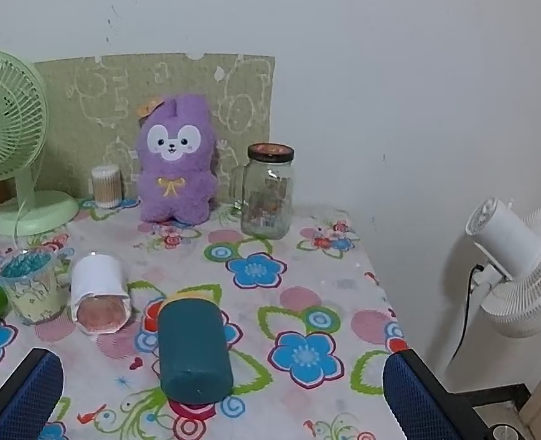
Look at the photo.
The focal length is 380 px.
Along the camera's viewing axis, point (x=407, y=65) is 67.0 centimeters out.
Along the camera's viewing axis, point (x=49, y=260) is 38.5 centimeters out.
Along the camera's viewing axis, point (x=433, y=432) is 8.0 centimeters out.
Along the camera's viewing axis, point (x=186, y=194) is 63.1 centimeters out.
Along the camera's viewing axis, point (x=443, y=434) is 7.6 centimeters out.
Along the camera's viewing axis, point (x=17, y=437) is 6.8 centimeters out.
